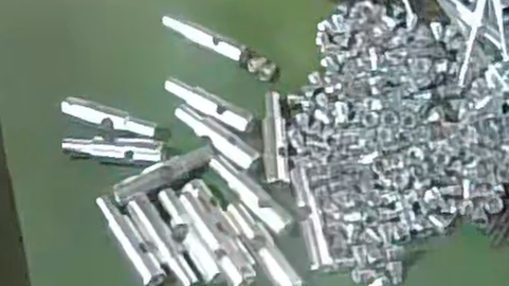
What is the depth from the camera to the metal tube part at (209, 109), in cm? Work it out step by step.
Opposite edges: (164, 83), (255, 127)
Real size across the view ≈ 5.1 cm
Apparent size = √((255 − 164)² + (127 − 83)²) = 101 px
Focal length ≈ 750 px
Depth = focal length × real size ÷ apparent size = 750 × 5.1 ÷ 101 = 37.9 cm
